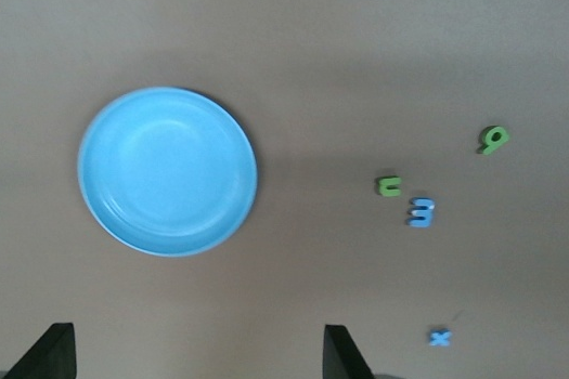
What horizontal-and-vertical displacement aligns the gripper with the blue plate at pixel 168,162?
Jog 5.7 cm left and 6.5 cm up.

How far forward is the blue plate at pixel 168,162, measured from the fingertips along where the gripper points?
Still 33.3 cm.

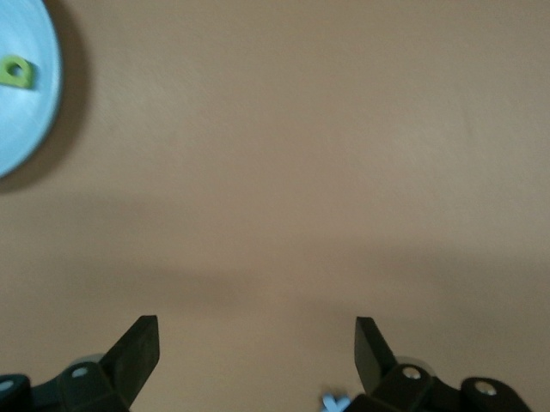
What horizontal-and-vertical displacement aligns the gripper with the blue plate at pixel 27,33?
Jog 19.3 cm left and 19.5 cm up.

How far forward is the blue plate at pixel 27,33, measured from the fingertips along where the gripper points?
Still 12.2 cm.

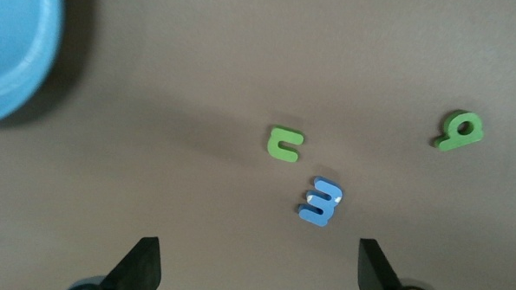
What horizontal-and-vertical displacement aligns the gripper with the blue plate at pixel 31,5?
Jog 15.7 cm left and 14.1 cm up.

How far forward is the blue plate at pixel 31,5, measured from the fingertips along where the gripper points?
Still 7.2 cm.

